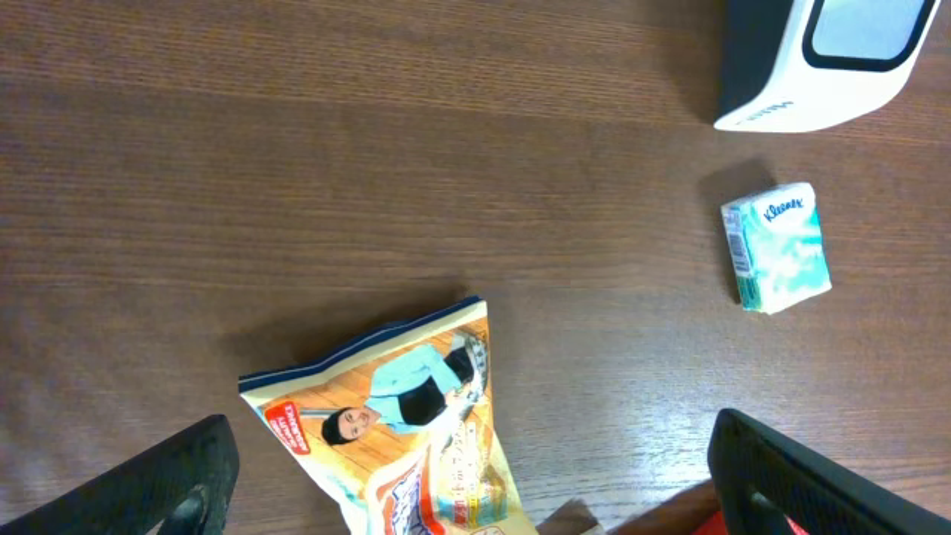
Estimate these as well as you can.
Side of the white barcode scanner the gripper is on (as seen in the image): left
To line the bag at pixel <378, 413> up with the gripper, the robot's other arm would have to move it in this image to the right.
The bag at pixel <378, 413> is the target; the vertical direction the white barcode scanner needs to travel in the image is down.
